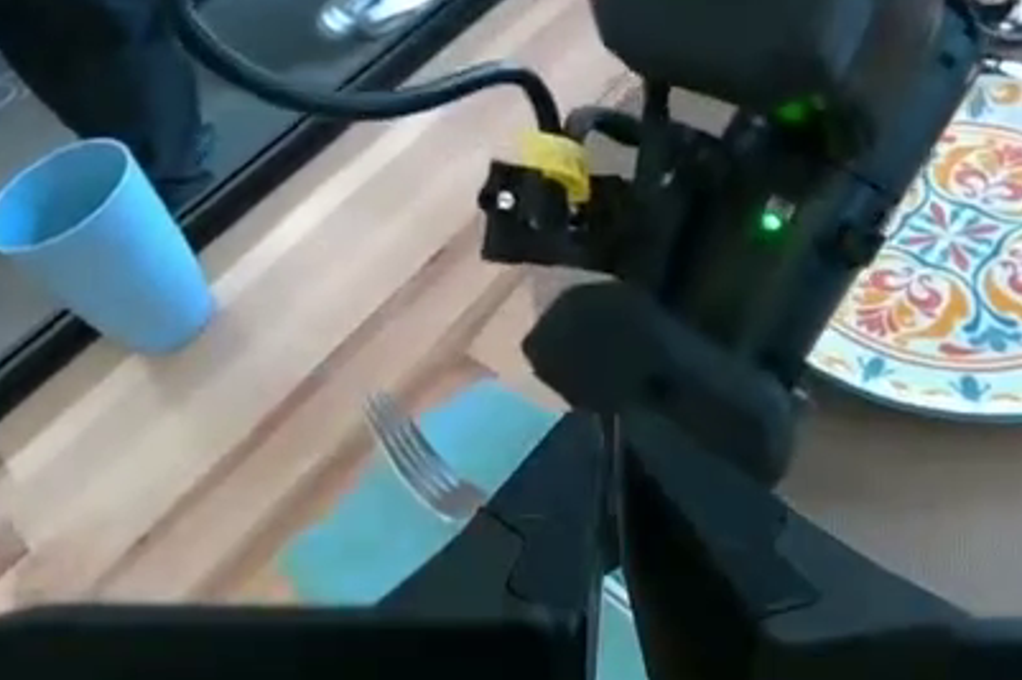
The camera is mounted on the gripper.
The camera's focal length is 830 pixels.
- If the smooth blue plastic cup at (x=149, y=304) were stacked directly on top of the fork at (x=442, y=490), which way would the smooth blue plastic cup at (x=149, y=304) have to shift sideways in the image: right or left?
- right
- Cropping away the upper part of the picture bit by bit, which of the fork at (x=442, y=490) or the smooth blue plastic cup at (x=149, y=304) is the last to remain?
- the fork
